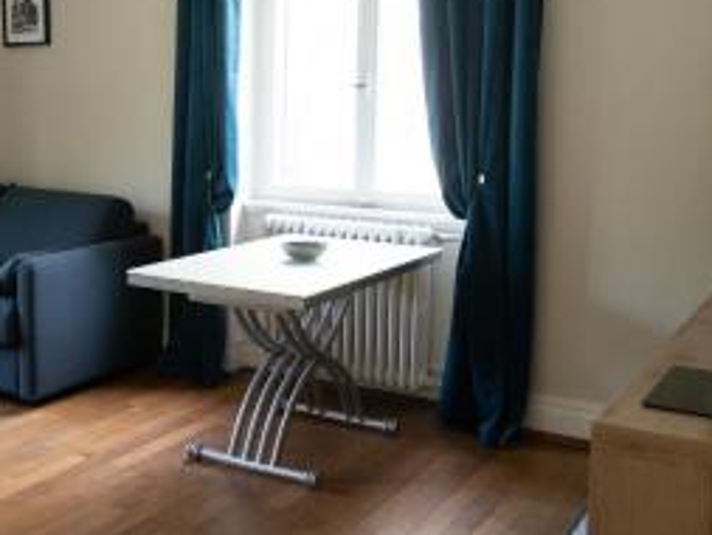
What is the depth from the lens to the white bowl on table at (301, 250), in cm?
371.8
